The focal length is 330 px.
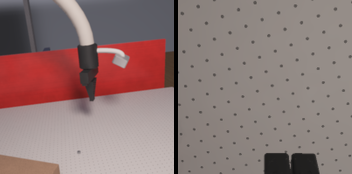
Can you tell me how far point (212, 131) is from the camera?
0.821 feet

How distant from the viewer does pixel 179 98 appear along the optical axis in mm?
239

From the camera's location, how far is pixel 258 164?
0.263m

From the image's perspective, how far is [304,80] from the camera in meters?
0.232

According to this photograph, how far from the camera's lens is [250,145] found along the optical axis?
0.837ft
